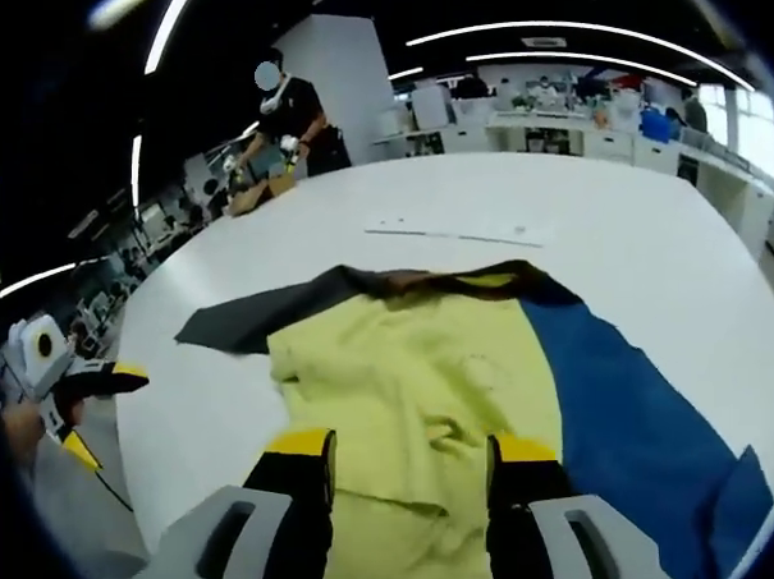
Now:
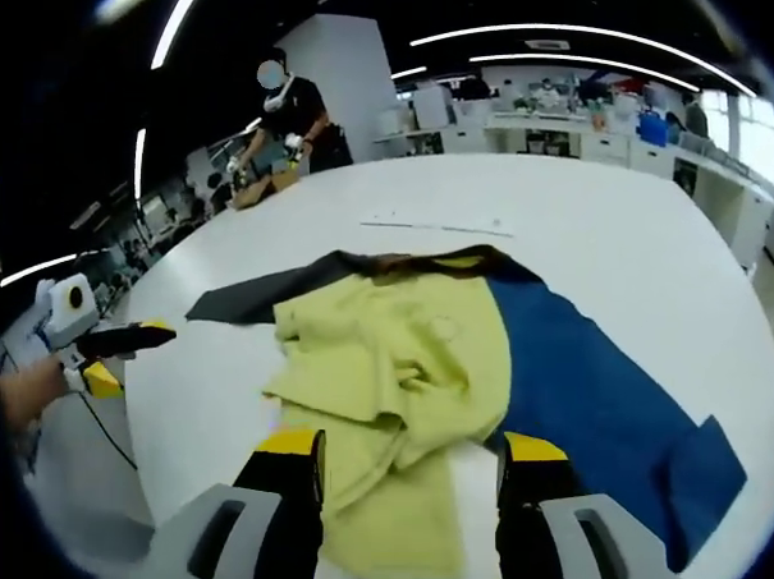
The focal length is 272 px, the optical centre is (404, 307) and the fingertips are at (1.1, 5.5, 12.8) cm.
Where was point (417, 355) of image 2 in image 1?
[450, 409]
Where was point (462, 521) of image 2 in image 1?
out of view
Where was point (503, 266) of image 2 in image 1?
[539, 285]
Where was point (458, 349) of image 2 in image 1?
[499, 397]
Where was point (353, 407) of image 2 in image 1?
[376, 481]
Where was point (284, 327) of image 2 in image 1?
[280, 366]
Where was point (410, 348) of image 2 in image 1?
[439, 398]
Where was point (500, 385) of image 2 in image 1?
[551, 442]
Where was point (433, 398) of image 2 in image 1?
[471, 461]
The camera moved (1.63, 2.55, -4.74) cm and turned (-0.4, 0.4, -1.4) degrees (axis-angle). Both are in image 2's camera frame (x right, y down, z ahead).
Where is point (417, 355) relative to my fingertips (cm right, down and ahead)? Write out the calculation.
In image 1: (450, 409)
Lens distortion: small
Without the rotation = (450, 409) rotated by (0.4, -0.4, 1.4) degrees = (445, 408)
Disparity in y = 408 - 355 = 53 px
Pixels from centre = 408 - 307 = 101 px
Depth = (focal length × move down - pixels from centre × move ahead) / disparity = (272 × 2.55 - 101 × (-4.74)) / 53 = (693.6 - (-478.74)) / 53 = 1172.34 / 53 = 22.1 cm
Right of the camera = (x - centre x) × depth / focal length = (417 - 404) × 22.1 / 272 = 1.1 cm
Down from the camera = (y - centre y) × depth / focal length = (355 - 307) × 22.1 / 272 = 3.9 cm
From the fingertips = (right, down, depth) - fingertips = (1.1, 3.9, 22.1) - (1.1, 5.5, 12.8) = (0.0, -1.6, 9.3) cm
Would the fingertips close on that exact spot? no
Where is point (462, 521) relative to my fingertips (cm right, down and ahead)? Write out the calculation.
In image 1: out of view, so can't triangulate
Estimated depth ≈ 12.4 cm
Right of the camera ≈ 3.5 cm
Down from the camera ≈ 12.9 cm
From the fingertips = (right, down, depth) - fingertips = (3.5, 12.9, 12.4) - (1.1, 5.5, 12.8) = (2.4, 7.4, -0.4) cm
Would the fingertips close on that exact spot? no
